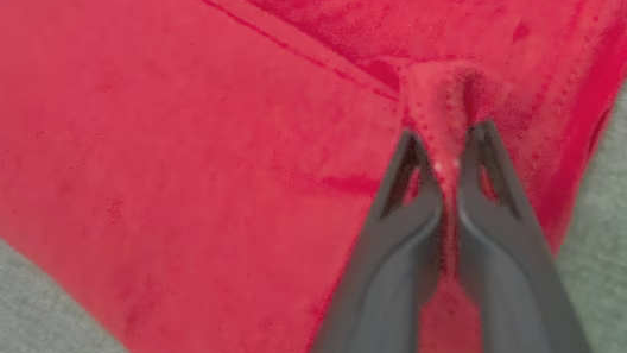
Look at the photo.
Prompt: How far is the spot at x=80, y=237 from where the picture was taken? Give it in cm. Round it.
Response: around 16 centimeters

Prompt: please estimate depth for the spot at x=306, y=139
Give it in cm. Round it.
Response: around 13 centimeters

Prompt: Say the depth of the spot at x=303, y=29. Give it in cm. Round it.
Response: around 14 centimeters

